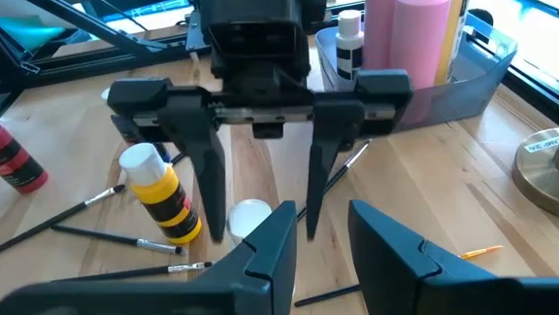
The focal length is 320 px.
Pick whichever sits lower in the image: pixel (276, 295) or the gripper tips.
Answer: pixel (276, 295)
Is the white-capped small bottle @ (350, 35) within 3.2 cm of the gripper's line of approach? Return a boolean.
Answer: false
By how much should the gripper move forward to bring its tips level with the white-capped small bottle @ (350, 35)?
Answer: ~26.9 cm
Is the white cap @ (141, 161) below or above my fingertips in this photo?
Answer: above
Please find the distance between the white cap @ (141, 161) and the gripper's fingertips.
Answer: ~17.0 cm
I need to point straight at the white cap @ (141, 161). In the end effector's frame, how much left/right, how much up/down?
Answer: left 12.3 cm / down 2.6 cm
